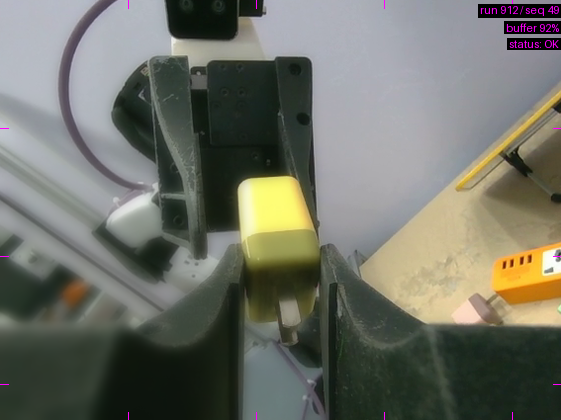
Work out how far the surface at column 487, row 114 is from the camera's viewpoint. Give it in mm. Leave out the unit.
721
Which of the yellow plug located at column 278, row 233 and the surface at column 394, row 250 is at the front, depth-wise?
yellow plug located at column 278, row 233
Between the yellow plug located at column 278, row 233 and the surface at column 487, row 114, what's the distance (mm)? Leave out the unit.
729
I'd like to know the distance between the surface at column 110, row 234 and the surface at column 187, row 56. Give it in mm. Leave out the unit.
363
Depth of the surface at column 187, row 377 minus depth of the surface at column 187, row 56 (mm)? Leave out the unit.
-183
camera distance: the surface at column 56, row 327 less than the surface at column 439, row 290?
yes
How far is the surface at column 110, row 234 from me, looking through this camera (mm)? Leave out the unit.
528
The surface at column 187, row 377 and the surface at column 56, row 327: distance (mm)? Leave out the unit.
24
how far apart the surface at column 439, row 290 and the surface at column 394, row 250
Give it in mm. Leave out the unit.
184
